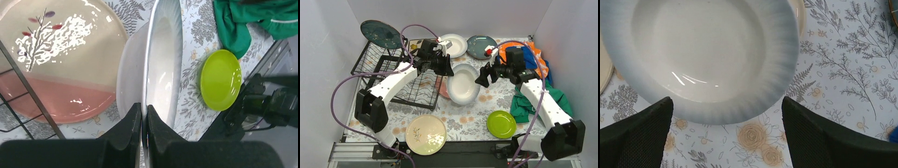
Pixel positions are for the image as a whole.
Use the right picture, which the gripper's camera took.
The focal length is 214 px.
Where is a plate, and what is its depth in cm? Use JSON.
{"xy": [698, 28], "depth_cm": 22.4}
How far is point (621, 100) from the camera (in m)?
0.37
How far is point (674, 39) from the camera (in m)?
0.24
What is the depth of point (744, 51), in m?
0.22
